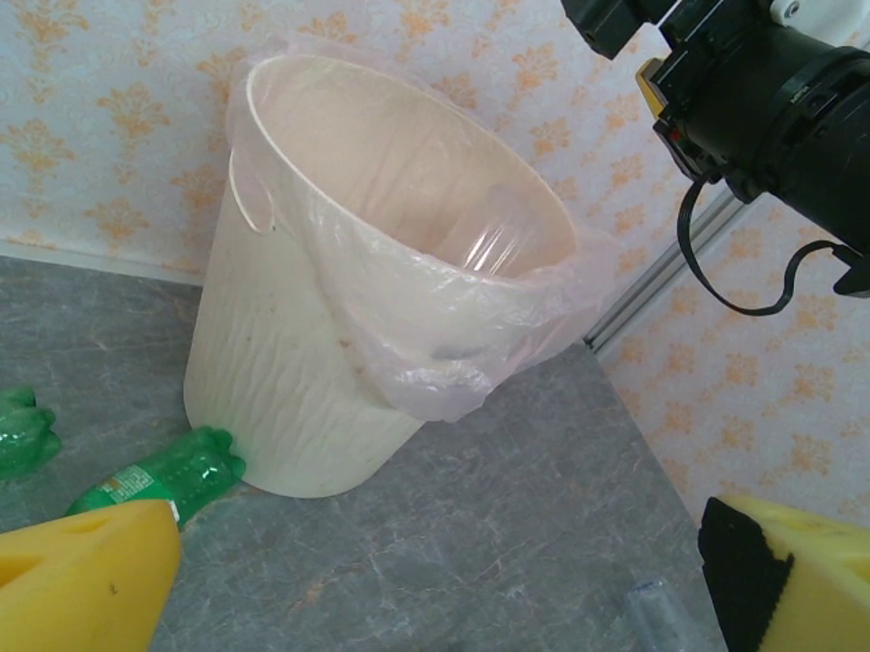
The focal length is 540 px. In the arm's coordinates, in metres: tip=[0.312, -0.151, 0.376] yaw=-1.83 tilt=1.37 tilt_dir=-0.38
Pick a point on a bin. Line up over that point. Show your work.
Bin: pixel (273, 368)
Spot straight below the gripper: below the picture
Error right in the picture ≈ -0.013 m
Error up in the picture ≈ 0.215 m
Picture right, in the arm's axes = (cos(yaw), sin(yaw)) = (cos(-1.83), sin(-1.83)) = (-0.256, -0.967)
Picture up, in the arm's axes = (-sin(yaw), cos(yaw)) = (0.967, -0.256)
Move = error right × picture right + error up × picture up = -0.013 × (-0.256, -0.967) + 0.215 × (0.967, -0.256) = (0.211, -0.042) m
Goal = tip + move = (0.312, -0.151) + (0.211, -0.042) = (0.523, -0.193) m
Distance to move = √(0.211² + (-0.042)²) = 0.215 m
Lined up before the move (within 0.02 m)? 0.215 ≥ 0.02, so no
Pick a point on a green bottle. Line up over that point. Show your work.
Green bottle: pixel (170, 478)
Spot straight below the gripper: below the picture
Error right in the picture ≈ -0.048 m
Error up in the picture ≈ 0.174 m
Picture right, in the arm's axes = (cos(yaw), sin(yaw)) = (cos(-1.83), sin(-1.83)) = (-0.256, -0.967)
Picture up, in the arm's axes = (-sin(yaw), cos(yaw)) = (0.967, -0.256)
Move = error right × picture right + error up × picture up = -0.048 × (-0.256, -0.967) + 0.174 × (0.967, -0.256) = (0.181, 0.002) m
Goal = tip + move = (0.312, -0.151) + (0.181, 0.002) = (0.493, -0.149) m
Distance to move = √(0.181² + 0.002²) = 0.181 m
Lined up before the move (within 0.02 m)? 0.181 ≥ 0.02, so no
